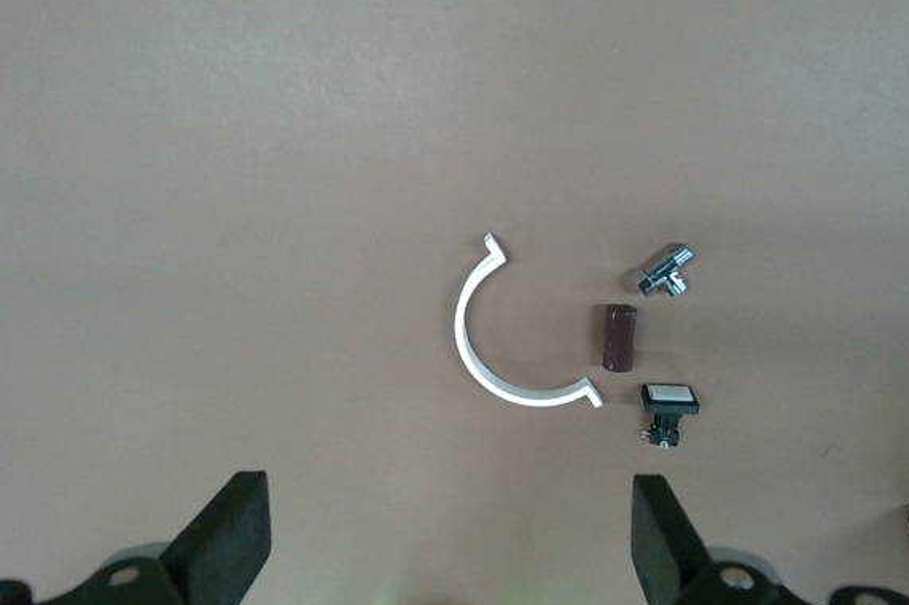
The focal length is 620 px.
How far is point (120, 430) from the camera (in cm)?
66.6
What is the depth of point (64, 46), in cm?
57.6
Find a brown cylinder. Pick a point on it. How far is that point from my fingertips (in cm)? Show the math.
Where the fingertips would meet: at (450, 509), depth ≈ 16.4 cm
Brown cylinder: at (620, 316), depth ≈ 58.0 cm
Forward = object depth - fingertip depth = 58.0 - 16.4 = 41.6 cm
Right of the fingertips ≈ 13.3 cm
Down from the fingertips ≈ -2.5 cm
Distance = √(forward² + right² + down²) = √(41.6² + 13.3² + (-2.5)²) = 43.7 cm
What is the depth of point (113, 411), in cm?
66.1
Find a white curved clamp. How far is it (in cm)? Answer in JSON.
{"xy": [550, 397], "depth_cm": 61.3}
